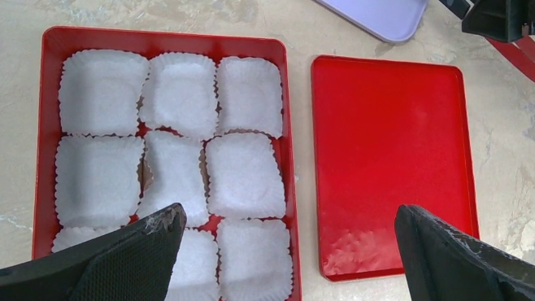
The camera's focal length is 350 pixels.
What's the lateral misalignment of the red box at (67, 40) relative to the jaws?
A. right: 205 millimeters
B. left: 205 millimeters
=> B
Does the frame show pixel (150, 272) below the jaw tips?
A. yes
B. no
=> A
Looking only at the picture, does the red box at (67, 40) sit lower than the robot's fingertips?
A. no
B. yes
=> A
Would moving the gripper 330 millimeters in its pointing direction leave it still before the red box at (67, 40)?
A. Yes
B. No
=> B
